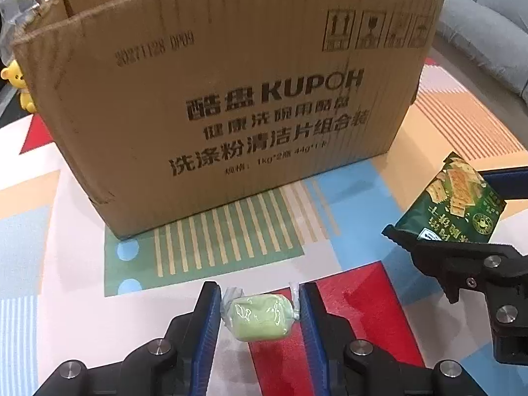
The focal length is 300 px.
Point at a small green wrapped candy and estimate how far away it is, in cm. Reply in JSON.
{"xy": [261, 317], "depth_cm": 11.3}
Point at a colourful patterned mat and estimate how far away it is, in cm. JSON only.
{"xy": [16, 253], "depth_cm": 19.1}
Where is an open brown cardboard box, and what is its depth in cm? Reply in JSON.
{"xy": [233, 95], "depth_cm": 13.9}
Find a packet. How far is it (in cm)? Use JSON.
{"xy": [454, 202], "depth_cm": 14.0}
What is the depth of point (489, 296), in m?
0.078
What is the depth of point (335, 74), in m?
0.151
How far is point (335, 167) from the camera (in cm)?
23.0
